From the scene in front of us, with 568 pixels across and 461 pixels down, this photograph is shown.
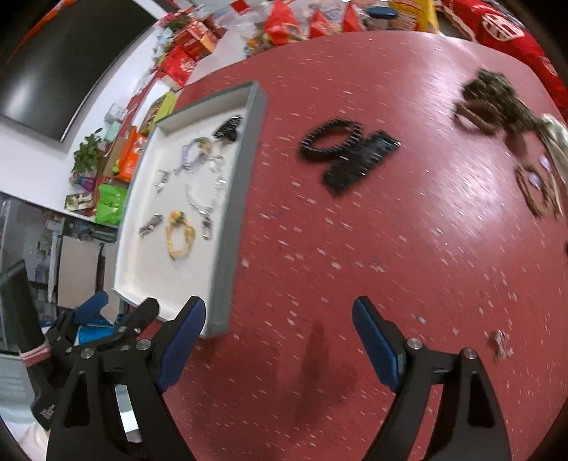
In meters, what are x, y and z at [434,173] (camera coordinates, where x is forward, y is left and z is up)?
(0.150, -0.138, 0.061)

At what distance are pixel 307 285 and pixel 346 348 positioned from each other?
6.2 cm

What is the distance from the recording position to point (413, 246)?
149mm

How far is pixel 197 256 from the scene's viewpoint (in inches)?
9.08

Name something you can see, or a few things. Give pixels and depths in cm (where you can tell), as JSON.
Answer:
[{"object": "black comb clip", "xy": [360, 163], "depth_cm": 17.2}, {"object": "black coil tie", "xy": [332, 140]}, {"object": "white-lined grey tray", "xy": [245, 170], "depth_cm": 21.2}, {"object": "yellow bracelet", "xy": [179, 234]}, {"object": "woven bracelet", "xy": [536, 190]}]

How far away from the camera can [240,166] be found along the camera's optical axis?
0.661ft

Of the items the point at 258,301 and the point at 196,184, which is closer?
the point at 258,301

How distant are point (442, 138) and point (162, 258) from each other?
35.0 centimetres

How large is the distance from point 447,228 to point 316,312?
0.432 ft

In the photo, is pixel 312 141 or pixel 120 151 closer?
pixel 312 141

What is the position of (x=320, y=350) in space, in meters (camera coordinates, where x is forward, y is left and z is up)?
(0.163, -0.035, -0.090)

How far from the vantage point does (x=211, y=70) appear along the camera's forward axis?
140.1cm

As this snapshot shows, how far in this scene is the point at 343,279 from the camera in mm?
168

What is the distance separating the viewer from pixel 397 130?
170 millimetres

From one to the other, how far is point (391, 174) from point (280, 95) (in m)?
0.177

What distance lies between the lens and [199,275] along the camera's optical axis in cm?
22.5

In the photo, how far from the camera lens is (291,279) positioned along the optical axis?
18.6 cm

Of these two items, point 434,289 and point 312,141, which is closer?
point 434,289
